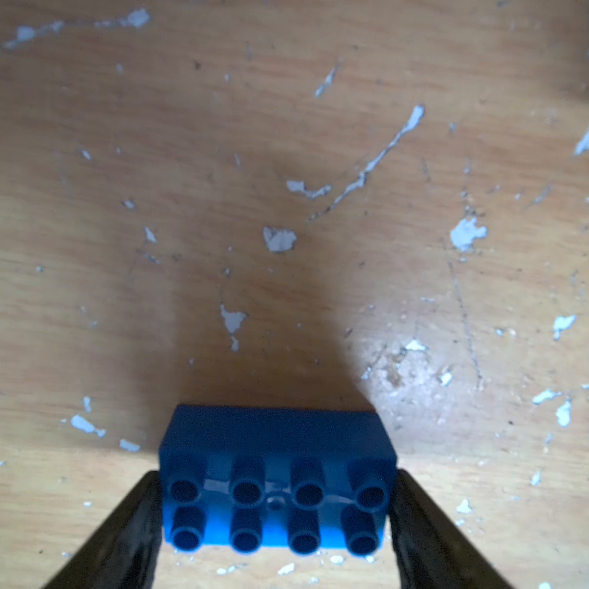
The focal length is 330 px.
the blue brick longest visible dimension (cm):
6.2
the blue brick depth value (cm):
8.9
